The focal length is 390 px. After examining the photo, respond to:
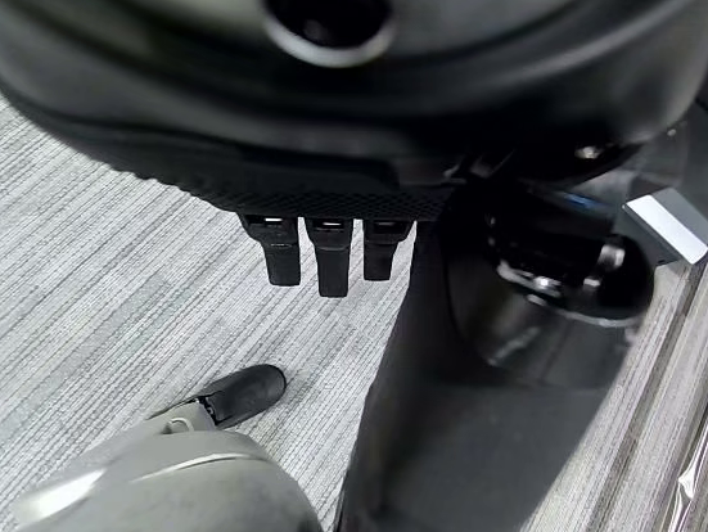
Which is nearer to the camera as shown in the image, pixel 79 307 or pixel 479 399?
pixel 479 399

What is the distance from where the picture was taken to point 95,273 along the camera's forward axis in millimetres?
572

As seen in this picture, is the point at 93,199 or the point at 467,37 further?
the point at 93,199

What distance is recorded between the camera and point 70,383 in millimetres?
531

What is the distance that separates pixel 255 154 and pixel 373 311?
60.3cm

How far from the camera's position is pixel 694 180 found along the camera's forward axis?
2.261 feet

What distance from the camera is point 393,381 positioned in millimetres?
65

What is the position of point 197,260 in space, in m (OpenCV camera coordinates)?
(-0.237, -0.008, 0.610)

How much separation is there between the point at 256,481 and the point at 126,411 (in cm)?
48.7

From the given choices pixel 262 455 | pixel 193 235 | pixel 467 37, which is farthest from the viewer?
pixel 193 235

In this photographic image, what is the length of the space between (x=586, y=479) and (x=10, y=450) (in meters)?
0.879

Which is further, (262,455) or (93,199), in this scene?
(93,199)

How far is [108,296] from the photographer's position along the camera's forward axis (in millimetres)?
568

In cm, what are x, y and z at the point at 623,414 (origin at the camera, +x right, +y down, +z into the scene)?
(52.3, 28.8, 71.1)

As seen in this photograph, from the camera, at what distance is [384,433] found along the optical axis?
6.5cm

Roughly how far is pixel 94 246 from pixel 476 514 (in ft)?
2.142

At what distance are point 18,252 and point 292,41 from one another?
67.6cm

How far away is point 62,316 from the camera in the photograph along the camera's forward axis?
54.9 centimetres

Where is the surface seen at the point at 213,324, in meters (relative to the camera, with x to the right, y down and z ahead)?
(-0.208, 0.088, 0.591)

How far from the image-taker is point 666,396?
0.745m

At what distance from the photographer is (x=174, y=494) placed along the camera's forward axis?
14.2cm

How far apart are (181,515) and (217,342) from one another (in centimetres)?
47.5

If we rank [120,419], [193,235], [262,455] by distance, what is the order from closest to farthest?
1. [262,455]
2. [120,419]
3. [193,235]
